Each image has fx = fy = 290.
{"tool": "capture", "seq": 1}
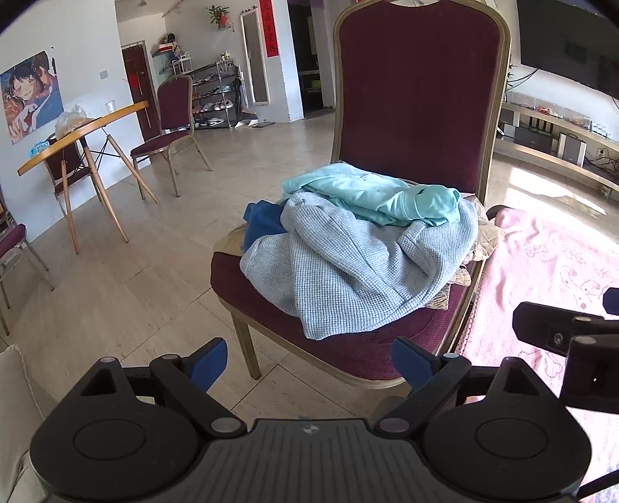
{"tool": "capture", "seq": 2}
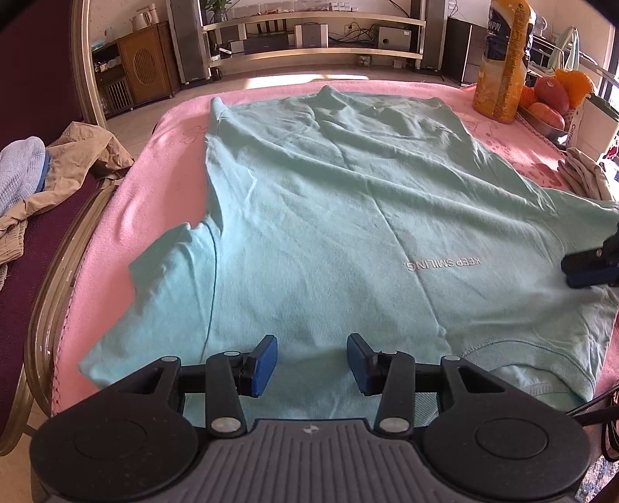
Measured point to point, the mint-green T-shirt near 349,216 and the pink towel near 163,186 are 20.9 cm apart.
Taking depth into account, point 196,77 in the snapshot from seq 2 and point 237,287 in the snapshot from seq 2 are 235.4 cm apart.
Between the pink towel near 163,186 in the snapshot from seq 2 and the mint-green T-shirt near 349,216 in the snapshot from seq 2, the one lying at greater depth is the pink towel.
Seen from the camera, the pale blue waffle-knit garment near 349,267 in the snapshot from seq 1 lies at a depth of 31.0 cm.
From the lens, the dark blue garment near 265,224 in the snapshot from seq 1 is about 44.4 cm away.
